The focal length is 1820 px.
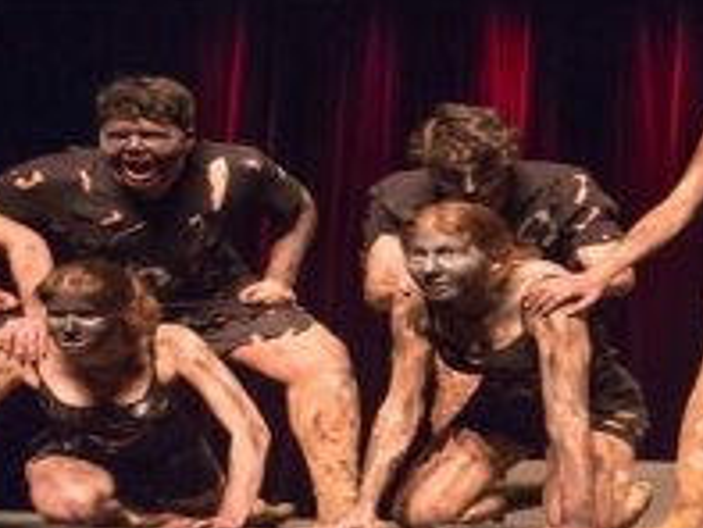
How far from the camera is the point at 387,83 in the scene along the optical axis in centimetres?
609

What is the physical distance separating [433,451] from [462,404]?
154 millimetres

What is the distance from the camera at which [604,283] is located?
3.96m

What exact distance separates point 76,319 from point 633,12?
8.58ft

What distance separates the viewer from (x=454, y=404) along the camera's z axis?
4771 mm

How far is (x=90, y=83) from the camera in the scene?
5757 millimetres

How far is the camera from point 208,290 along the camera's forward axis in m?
4.88

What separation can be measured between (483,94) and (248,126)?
79 cm

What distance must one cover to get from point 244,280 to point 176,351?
0.67m

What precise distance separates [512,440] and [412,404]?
521mm

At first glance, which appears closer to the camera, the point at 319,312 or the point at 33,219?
the point at 33,219

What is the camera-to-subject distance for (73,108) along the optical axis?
578cm

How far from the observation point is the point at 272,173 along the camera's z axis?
16.1ft

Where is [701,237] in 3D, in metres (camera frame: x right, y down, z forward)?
(1.18, -0.09, 6.13)

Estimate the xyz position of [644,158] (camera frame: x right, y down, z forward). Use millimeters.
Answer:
(972, -349, 6021)

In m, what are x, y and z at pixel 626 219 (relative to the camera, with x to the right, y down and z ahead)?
(0.92, -0.15, 6.07)

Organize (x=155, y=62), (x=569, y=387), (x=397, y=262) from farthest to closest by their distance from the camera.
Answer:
1. (x=155, y=62)
2. (x=397, y=262)
3. (x=569, y=387)

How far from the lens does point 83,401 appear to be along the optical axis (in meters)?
4.34

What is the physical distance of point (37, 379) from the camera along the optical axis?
4.31m

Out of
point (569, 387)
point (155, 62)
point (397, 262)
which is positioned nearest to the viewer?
point (569, 387)

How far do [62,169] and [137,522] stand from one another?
1.12 m

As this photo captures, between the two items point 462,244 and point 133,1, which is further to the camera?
point 133,1
